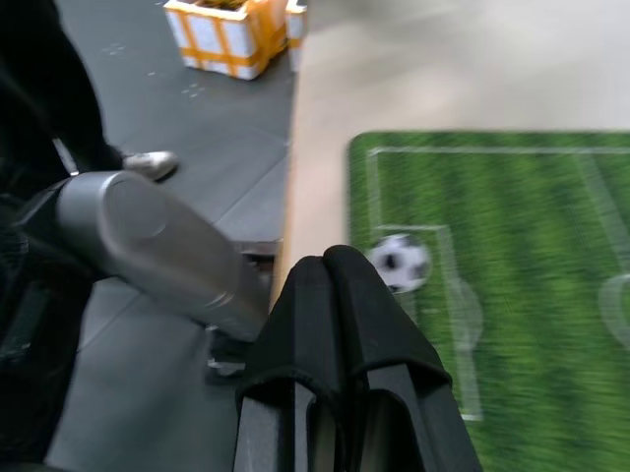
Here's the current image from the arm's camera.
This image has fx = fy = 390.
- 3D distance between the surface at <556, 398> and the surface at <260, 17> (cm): 121.6
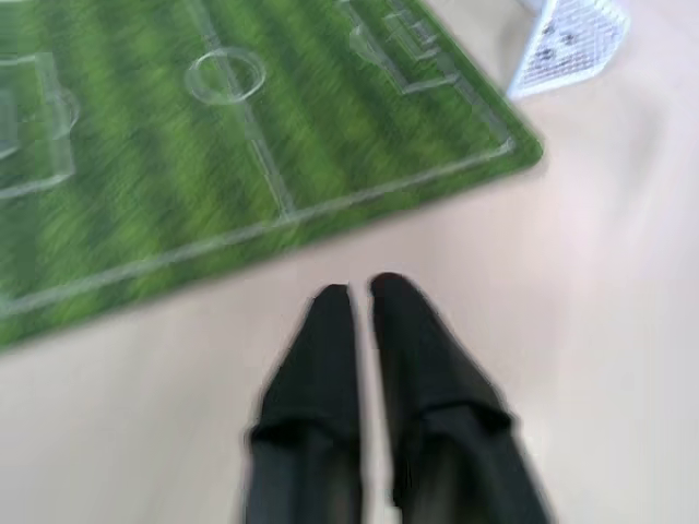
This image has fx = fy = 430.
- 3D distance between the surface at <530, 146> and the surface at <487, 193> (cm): 4.0
